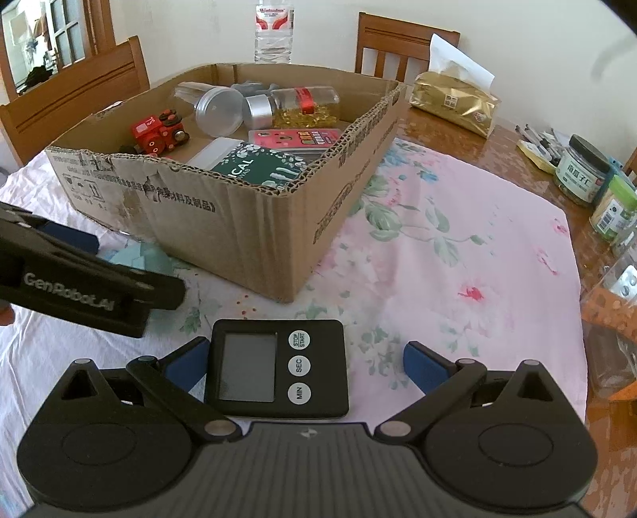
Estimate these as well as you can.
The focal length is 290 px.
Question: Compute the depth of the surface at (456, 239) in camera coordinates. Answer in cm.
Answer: 20.4 centimeters, roughly.

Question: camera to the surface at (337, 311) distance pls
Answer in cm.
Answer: Roughly 16.4 centimeters.

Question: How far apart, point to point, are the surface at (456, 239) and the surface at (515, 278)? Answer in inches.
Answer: About 2.2 inches.

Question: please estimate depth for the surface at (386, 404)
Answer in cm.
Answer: That's 13.2 centimeters.

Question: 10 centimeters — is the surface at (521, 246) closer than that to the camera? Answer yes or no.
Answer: no

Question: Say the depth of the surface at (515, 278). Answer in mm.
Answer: Estimated at 181 millimeters.

